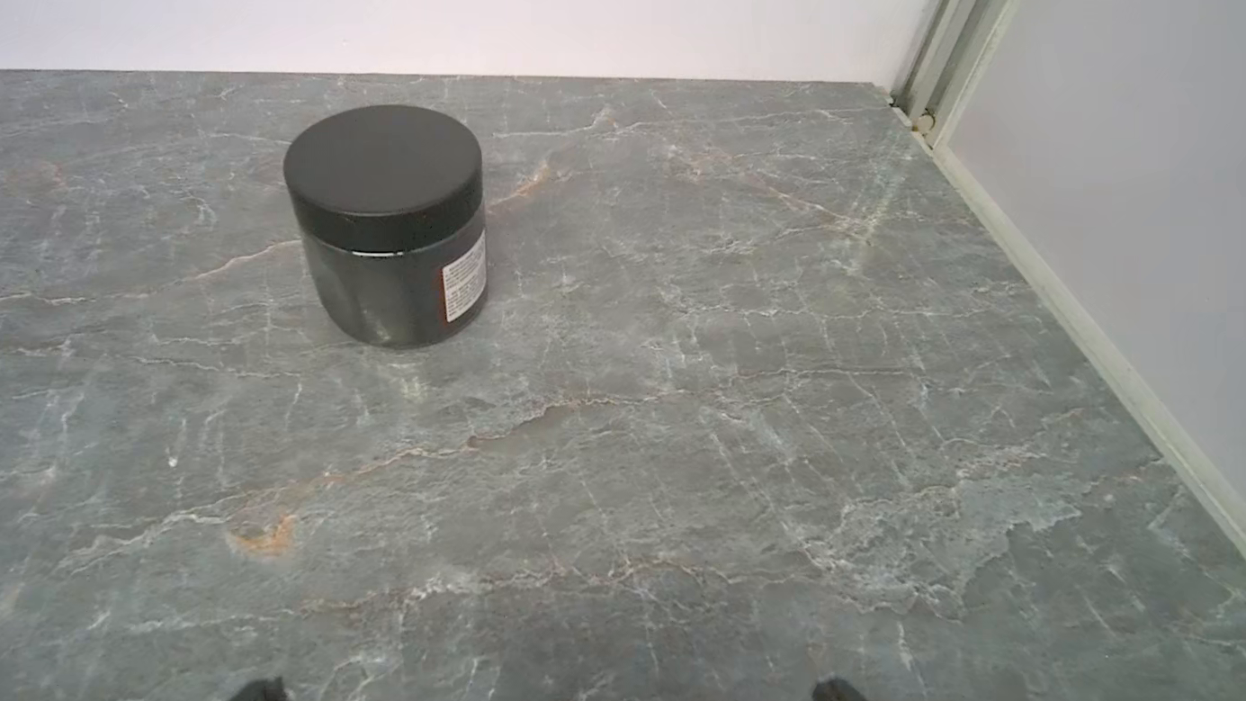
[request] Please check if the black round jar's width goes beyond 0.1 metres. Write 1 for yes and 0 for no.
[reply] 0
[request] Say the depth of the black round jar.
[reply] about 0.196 metres
